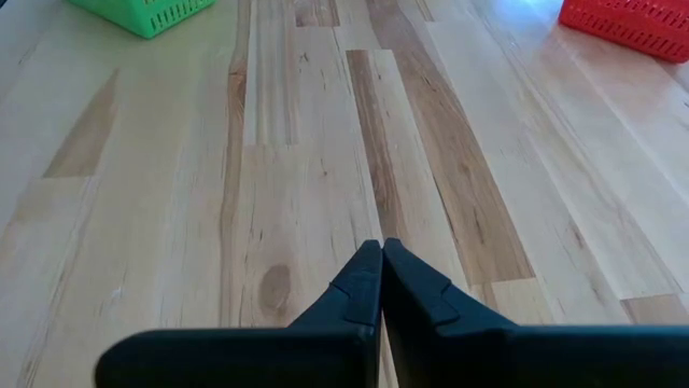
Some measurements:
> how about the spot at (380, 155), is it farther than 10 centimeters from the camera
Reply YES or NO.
YES.
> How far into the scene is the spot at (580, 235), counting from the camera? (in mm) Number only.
226
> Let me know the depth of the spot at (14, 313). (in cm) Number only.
17.6
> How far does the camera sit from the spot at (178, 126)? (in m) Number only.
0.255
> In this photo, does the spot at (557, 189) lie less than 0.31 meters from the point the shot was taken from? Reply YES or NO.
YES.
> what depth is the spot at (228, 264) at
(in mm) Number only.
198
